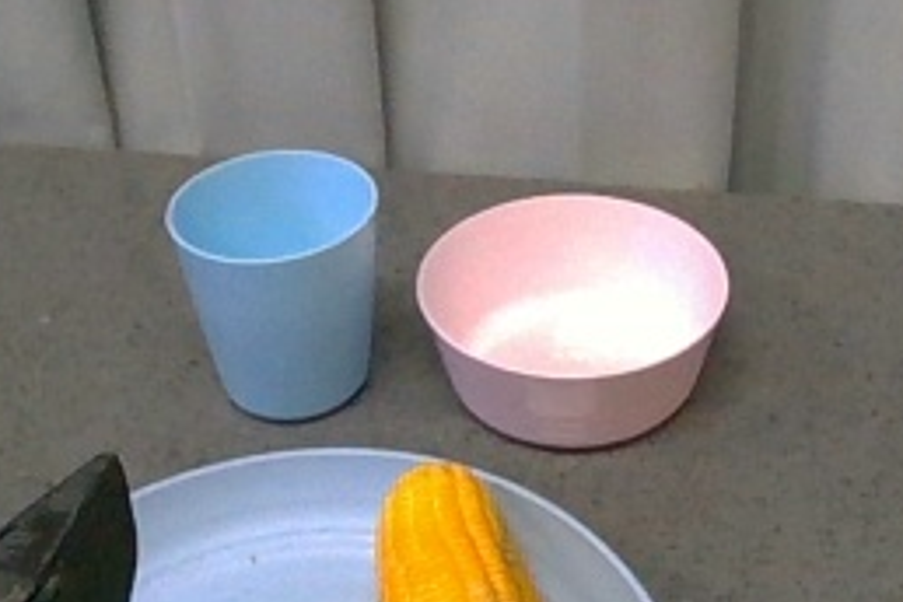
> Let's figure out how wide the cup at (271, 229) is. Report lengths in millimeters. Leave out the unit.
67
